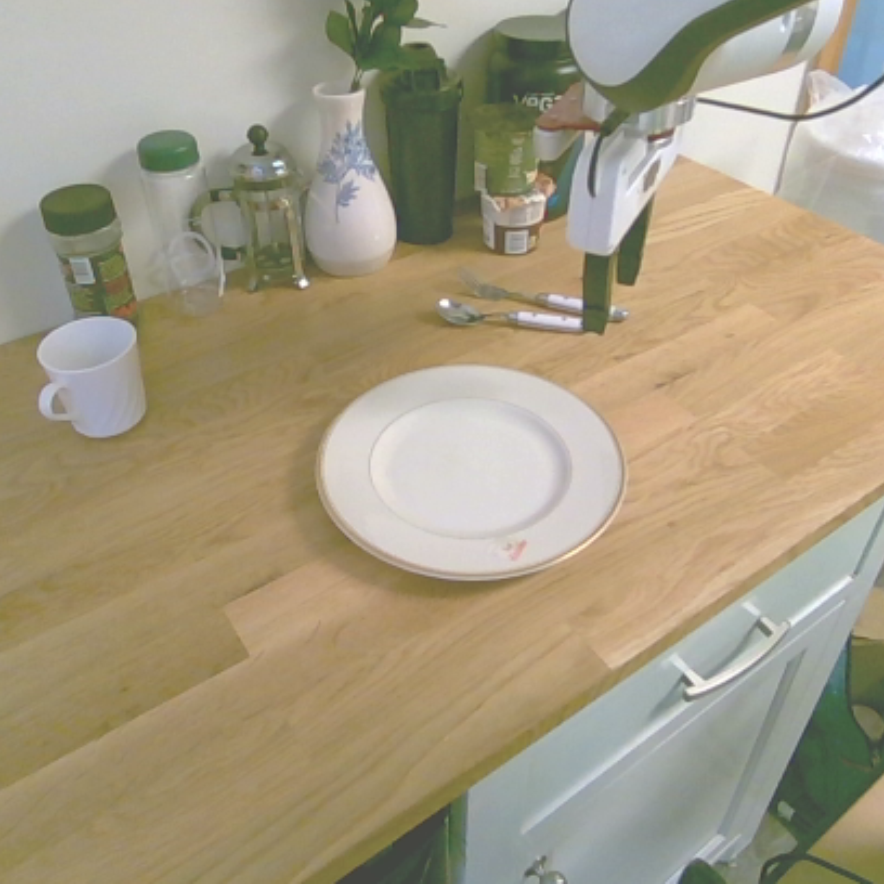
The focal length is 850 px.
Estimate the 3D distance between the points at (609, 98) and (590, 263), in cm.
19.1
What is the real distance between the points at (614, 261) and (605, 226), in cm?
7.5
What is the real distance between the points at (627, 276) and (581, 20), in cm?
33.1
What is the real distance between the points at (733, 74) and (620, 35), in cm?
8.5
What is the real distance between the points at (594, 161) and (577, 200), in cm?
3.6
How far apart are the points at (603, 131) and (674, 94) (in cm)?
9.7
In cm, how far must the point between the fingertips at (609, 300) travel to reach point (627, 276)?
4.1
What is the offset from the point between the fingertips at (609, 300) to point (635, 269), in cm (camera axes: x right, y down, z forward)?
2.8, -2.9, 1.7
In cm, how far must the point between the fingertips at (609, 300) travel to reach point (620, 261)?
4.5
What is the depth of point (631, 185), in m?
0.64
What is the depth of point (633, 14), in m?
0.47
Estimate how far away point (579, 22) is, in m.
0.50
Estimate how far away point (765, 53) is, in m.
0.51
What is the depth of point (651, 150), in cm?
68.1
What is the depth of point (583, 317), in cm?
73.1
